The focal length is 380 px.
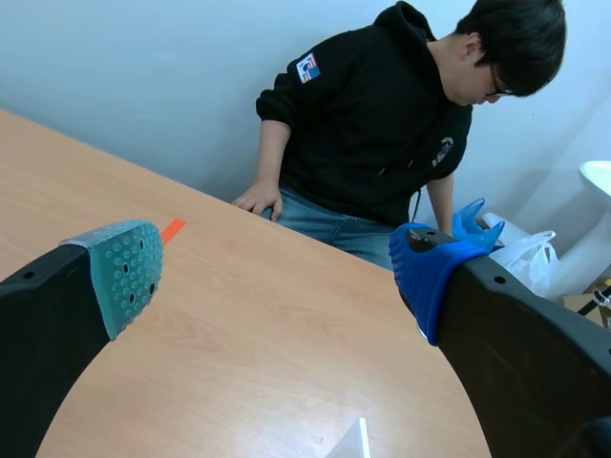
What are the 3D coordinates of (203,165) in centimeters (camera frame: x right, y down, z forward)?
(-34.0, -19.5, 118.2)

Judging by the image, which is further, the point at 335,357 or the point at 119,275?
the point at 335,357

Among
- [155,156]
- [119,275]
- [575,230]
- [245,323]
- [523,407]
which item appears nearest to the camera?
[523,407]

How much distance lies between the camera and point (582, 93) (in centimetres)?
171.4

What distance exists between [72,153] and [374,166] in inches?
25.42

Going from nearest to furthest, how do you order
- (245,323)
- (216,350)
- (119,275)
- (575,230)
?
(119,275) < (216,350) < (245,323) < (575,230)

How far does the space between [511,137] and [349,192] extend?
1.266m

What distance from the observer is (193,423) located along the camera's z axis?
39.8 centimetres

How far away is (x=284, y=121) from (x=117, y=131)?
19.87 inches

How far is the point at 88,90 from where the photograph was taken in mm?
964

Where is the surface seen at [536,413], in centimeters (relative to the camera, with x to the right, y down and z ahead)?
(4.3, 3.6, 7.0)

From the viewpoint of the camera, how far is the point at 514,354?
76 mm

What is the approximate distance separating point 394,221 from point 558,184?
1564 millimetres

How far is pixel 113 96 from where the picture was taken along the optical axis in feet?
3.247

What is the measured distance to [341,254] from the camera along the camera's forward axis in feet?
2.263

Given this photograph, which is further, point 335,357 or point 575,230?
point 575,230

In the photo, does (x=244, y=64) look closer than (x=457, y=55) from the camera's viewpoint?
No

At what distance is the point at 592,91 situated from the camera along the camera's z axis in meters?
1.716

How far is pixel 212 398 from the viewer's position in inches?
16.67

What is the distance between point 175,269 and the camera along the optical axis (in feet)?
1.793

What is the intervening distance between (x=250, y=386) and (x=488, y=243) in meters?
1.549

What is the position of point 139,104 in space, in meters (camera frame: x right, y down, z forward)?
(-0.470, -0.337, 1.017)

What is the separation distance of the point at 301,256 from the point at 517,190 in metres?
1.838
